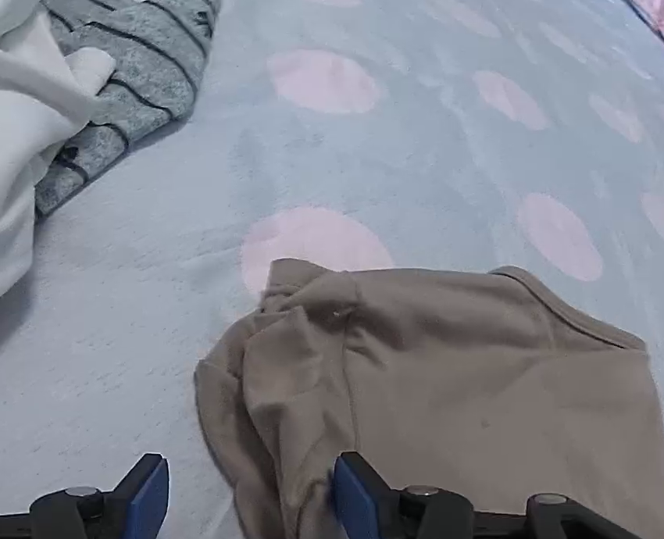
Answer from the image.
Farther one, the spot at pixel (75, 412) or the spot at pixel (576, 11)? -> the spot at pixel (576, 11)
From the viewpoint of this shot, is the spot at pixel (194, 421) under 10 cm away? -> no
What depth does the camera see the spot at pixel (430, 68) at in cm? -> roughly 42.4 cm
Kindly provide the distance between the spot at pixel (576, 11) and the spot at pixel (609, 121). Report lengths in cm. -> roughly 34.9 cm
